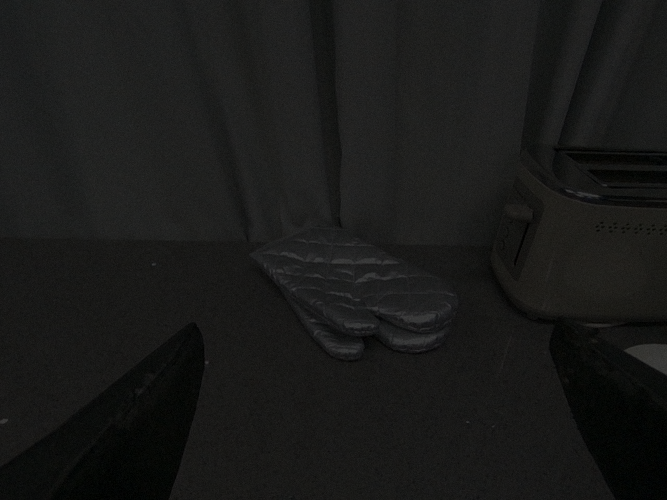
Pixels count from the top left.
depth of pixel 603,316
51.5 cm
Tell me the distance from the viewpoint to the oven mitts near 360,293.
52.8 cm
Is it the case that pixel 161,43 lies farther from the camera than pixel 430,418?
Yes
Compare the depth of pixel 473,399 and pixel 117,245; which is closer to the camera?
Pixel 473,399
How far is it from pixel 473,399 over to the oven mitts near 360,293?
18.0 cm
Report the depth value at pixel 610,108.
59.2 cm
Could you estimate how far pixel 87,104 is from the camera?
56.4 cm
